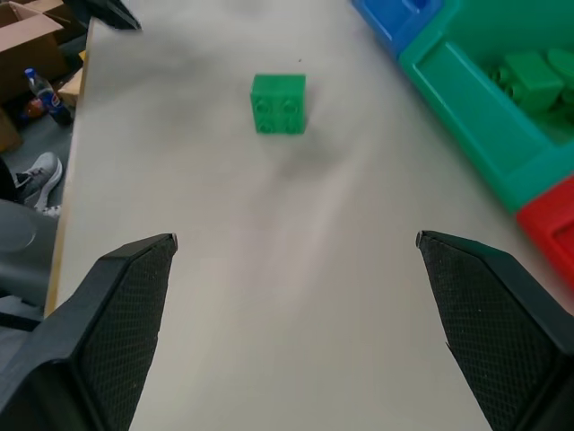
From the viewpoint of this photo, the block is 8.4 in away.
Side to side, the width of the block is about 1.3 in.
